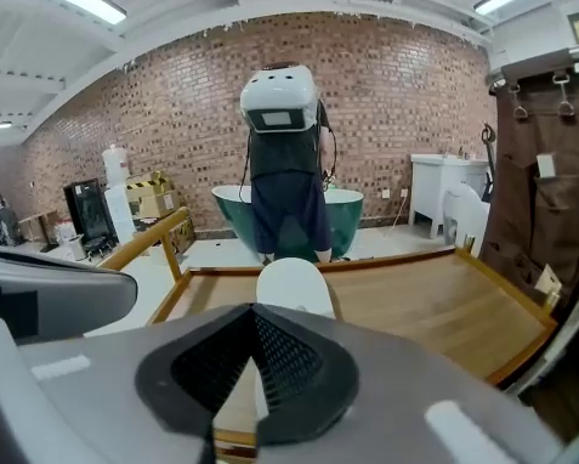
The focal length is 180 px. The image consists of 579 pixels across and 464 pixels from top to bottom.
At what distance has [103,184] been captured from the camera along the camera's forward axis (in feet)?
5.595

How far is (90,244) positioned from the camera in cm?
158.0

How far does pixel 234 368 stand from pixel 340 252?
153.7 cm

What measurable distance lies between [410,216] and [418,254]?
2.052m

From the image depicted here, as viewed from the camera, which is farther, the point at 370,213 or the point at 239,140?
the point at 370,213

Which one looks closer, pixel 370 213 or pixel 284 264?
pixel 284 264

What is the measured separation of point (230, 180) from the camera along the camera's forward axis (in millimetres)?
1855

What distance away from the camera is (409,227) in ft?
6.651

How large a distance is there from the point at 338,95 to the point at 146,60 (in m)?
2.277

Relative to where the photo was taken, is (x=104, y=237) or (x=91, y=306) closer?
(x=91, y=306)

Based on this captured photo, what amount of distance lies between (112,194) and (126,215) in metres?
0.322

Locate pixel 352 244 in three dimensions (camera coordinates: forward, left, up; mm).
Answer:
(1840, -630, -131)

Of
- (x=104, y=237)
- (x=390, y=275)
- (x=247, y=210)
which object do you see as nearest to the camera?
(x=390, y=275)

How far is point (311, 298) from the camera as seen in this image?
0.949 ft

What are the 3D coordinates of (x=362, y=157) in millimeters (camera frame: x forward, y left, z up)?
(1846, -797, 773)

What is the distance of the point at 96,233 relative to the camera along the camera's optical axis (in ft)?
5.599

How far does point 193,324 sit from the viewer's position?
73 mm

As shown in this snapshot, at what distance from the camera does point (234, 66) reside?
1377mm

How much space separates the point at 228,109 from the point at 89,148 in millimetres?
2213

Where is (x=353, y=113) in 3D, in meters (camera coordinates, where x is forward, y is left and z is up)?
(1.665, -0.707, 1.188)

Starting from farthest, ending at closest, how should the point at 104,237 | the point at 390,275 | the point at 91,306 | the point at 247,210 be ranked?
the point at 104,237 → the point at 247,210 → the point at 390,275 → the point at 91,306

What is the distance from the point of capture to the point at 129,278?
7.8 centimetres

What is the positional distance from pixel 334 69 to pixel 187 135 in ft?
5.615
